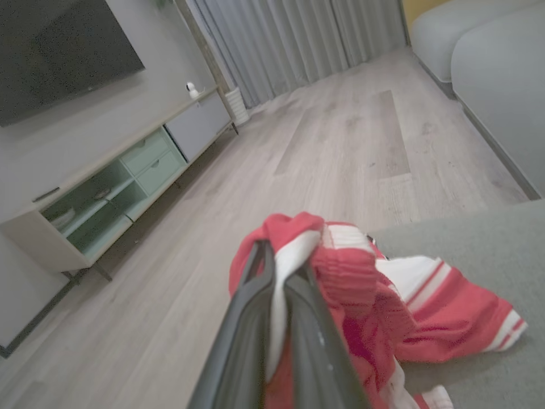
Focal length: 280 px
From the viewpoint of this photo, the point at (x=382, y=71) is 2.56 m away.
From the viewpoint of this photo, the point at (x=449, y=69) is 1.35 m away.
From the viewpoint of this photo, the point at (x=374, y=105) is 1.92 m away.
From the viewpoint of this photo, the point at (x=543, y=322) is 0.21 m away.
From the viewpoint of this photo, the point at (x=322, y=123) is 2.07 m away.
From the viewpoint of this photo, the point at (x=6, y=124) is 1.39 m away.
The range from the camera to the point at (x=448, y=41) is 1.31 m.
